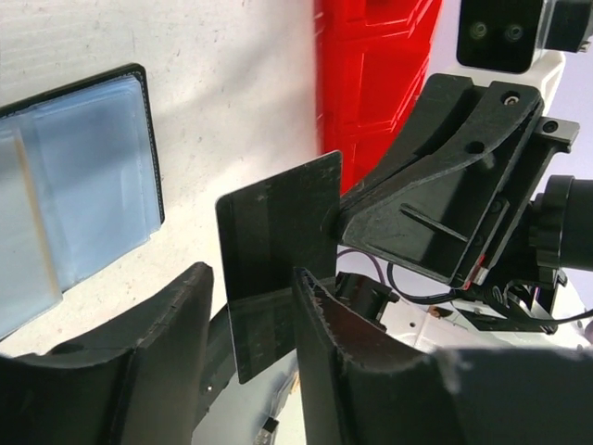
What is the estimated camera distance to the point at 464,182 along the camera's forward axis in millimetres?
202

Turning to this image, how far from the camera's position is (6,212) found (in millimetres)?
156

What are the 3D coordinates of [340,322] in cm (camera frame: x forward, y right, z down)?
(9.0, 1.0, 2.2)

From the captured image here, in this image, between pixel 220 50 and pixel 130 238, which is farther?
pixel 220 50

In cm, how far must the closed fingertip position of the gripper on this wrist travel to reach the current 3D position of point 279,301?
1.6

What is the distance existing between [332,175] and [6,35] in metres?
0.133

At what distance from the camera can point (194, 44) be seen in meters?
0.239

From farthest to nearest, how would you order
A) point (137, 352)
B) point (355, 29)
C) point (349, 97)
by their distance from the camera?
point (349, 97) > point (355, 29) > point (137, 352)

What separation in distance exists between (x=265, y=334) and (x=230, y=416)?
1.606ft

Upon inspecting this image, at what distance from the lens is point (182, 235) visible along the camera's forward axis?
12.02 inches

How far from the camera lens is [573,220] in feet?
0.812

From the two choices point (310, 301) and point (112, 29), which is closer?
point (310, 301)

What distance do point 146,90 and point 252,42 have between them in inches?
4.56

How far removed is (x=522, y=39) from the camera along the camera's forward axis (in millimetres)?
214

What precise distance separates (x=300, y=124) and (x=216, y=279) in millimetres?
188

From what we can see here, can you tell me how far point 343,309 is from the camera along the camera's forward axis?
9.9 cm

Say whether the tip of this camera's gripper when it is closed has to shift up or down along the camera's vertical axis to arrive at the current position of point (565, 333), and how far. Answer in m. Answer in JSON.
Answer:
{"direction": "down", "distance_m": 0.069}

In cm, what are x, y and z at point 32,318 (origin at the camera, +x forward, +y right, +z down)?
(18.6, -13.0, 4.7)

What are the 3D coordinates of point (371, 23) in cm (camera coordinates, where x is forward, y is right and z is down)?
(36.8, 6.6, -17.9)

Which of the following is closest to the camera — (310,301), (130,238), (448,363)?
(448,363)

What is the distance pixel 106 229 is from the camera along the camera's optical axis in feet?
0.696

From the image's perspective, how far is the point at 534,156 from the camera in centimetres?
21.0

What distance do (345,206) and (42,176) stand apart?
131 millimetres

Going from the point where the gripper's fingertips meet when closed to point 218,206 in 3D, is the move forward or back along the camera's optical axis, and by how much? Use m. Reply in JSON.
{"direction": "back", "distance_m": 0.024}

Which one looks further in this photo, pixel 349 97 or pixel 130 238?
pixel 349 97

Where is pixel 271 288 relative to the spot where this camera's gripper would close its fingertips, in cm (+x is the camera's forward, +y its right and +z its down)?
(0.0, 0.8, 0.6)
